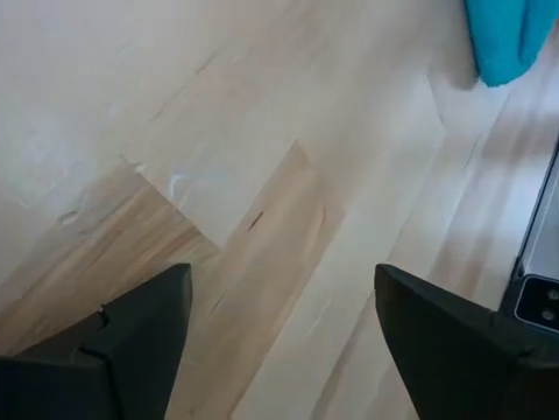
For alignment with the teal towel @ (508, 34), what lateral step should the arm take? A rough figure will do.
right 13 cm
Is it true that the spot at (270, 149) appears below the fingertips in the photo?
no
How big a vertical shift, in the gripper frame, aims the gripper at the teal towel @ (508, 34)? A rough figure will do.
up 8 cm
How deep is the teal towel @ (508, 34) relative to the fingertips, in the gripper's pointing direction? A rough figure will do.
13 cm
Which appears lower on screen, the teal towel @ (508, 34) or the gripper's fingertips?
the gripper's fingertips
